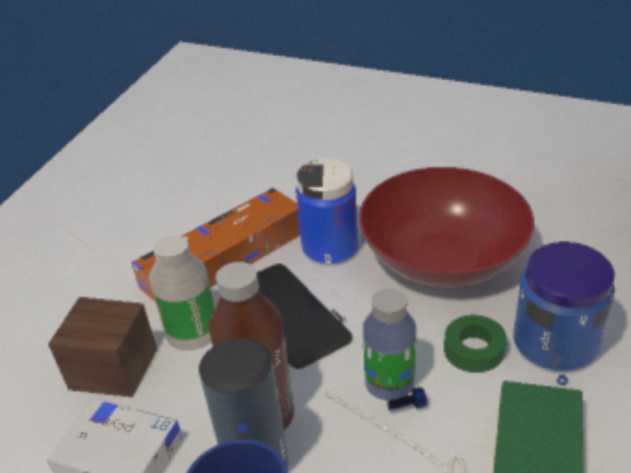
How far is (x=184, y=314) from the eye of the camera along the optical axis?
2.441 feet

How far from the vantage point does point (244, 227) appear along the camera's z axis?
860mm

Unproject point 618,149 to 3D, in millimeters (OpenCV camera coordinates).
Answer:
(402, -118, 1008)

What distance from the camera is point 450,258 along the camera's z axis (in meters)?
0.850

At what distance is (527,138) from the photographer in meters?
1.041

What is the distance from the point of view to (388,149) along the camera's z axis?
3.401 ft

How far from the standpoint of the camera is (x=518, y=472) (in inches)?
23.79

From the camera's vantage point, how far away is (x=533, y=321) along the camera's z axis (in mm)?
692

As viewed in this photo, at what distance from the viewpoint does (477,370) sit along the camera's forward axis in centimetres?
72.0

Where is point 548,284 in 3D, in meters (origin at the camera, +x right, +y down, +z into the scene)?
(0.205, 0.041, 0.669)

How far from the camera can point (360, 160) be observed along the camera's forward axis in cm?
101.9

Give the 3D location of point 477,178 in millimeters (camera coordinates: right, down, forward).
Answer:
(185, -67, 885)
